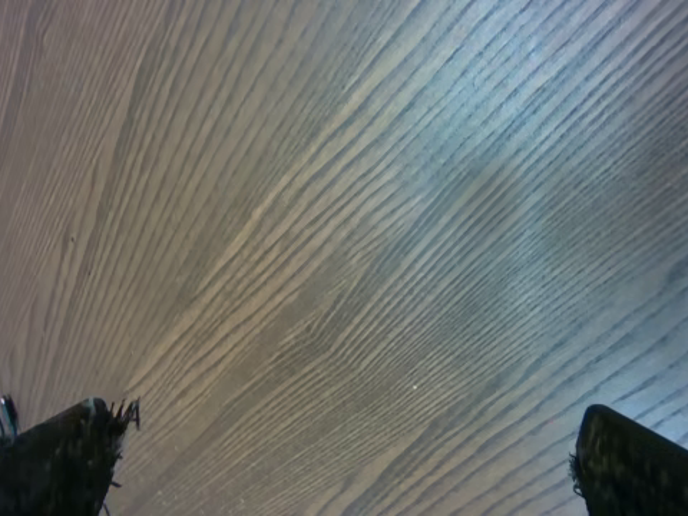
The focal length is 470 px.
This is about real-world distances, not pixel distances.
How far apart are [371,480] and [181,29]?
30.4 centimetres

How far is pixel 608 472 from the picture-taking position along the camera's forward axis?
85 mm

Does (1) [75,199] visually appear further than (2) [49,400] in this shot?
No

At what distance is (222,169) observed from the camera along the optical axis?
0.288 metres

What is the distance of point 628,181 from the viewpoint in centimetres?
19.4

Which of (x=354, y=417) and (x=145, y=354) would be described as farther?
(x=145, y=354)

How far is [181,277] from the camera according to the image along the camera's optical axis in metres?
0.331

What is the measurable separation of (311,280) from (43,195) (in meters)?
0.250

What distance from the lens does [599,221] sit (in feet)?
0.666

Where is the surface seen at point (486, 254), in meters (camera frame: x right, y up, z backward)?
(0.071, 0.002, -0.230)

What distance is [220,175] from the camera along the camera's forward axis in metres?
0.290

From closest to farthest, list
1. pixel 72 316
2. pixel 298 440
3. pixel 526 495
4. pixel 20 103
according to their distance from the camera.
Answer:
pixel 526 495, pixel 298 440, pixel 20 103, pixel 72 316

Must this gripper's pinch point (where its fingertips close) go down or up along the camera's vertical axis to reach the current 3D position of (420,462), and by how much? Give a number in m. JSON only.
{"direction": "down", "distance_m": 0.090}

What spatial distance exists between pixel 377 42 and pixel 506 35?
0.061 metres

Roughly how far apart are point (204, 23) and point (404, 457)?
0.284 metres

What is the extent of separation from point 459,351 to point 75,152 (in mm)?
306

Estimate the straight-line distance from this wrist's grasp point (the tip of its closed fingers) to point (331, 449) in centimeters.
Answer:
23.6

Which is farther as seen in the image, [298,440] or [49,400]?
[49,400]

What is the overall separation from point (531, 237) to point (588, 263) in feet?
0.090

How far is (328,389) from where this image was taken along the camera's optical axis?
298mm

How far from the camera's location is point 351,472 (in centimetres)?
30.9

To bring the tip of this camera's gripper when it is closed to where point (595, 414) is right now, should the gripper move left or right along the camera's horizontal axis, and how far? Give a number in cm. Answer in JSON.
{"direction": "right", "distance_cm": 4.8}

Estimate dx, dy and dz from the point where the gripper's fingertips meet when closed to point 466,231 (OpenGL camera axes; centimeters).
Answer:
(5.9, 4.8, -13.6)

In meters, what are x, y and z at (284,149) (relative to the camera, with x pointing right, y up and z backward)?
(-0.033, 0.061, -0.265)

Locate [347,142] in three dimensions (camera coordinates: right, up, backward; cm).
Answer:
(0.2, 6.1, -24.6)

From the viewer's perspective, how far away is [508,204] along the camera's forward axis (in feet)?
0.717

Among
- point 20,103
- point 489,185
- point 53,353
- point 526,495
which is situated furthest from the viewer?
point 53,353
